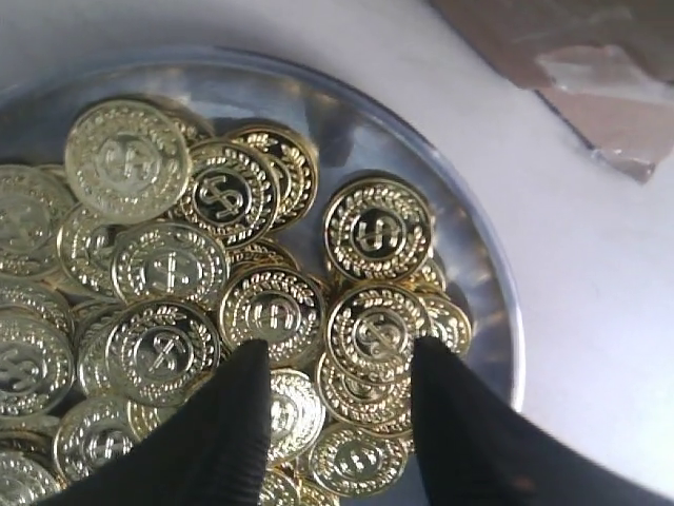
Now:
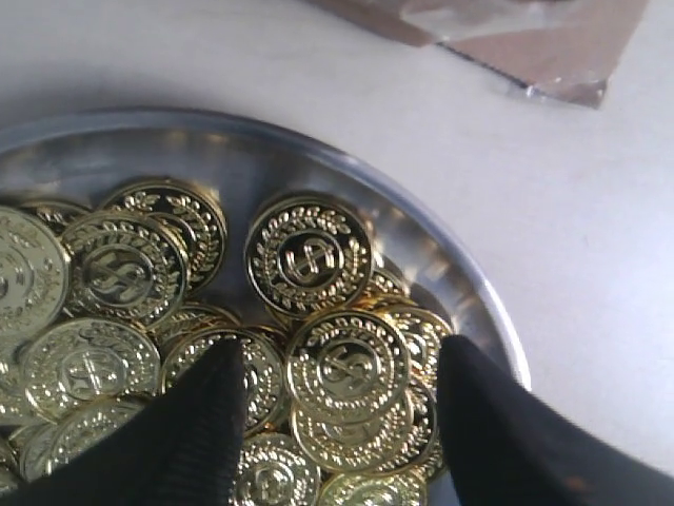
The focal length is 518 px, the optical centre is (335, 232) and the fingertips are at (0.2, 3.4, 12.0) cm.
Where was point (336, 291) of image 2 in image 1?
[390, 267]
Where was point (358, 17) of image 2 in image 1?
[487, 48]
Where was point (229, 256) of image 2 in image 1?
[312, 210]
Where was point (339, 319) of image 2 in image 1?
[385, 291]
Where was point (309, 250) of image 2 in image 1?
[380, 225]
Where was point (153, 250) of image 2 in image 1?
[256, 184]
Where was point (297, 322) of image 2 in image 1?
[348, 283]
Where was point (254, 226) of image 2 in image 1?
[341, 191]
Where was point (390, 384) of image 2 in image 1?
[409, 358]
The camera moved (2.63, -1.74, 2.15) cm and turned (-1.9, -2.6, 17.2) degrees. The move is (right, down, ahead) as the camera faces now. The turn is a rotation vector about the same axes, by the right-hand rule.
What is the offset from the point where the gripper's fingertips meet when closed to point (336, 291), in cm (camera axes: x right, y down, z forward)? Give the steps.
Match in image 1: (390, 267)
Lens distortion: small
With the camera's turn undone = (390, 267) rotated by (1.9, 2.6, -17.2) degrees = (419, 229)
Disparity in x = 419 − 336 = 83 px
Pixels from centre = 419 − 335 = 84 px
Depth = (focal length × move right − pixels from centre × move ahead) / disparity = (518 × 2.63 − 84 × 2.15) / 83 = (1362.34 − 180.6) / 83 = 1181.74 / 83 = 14.2 cm
Right of the camera = (x − centre x) × depth / focal length = (336 − 335) × 14.2 / 518 = 0.0 cm
Down from the camera = (y − centre y) × depth / focal length = (291 − 232) × 14.2 / 518 = 1.6 cm
From the fingertips = (right, down, depth) − fingertips = (0.0, 1.6, 14.2) − (0.2, 3.4, 12.0) = (-0.2, -1.8, 2.2) cm
Between the fingers? no
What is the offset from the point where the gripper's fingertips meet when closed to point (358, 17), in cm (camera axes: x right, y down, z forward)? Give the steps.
Match in image 1: (487, 48)
Lens distortion: small
With the camera's turn undone = (487, 48) rotated by (1.9, 2.6, -17.2) degrees = (449, -15)
Disparity in x = 449 − 358 = 91 px
Pixels from centre = 449 − 335 = 114 px
Depth = (focal length × move right − pixels from centre × move ahead) / disparity = (518 × 2.63 − 114 × 2.15) / 91 = (1362.34 − 245.1) / 91 = 1117.24 / 91 = 12.3 cm
Right of the camera = (x − centre x) × depth / focal length = (358 − 335) × 12.3 / 518 = 0.5 cm
Down from the camera = (y − centre y) × depth / focal length = (17 − 232) × 12.3 / 518 = -5.1 cm
From the fingertips = (right, down, depth) − fingertips = (0.5, -5.1, 12.3) − (0.2, 3.4, 12.0) = (0.3, -8.5, 0.3) cm
Between the fingers? no
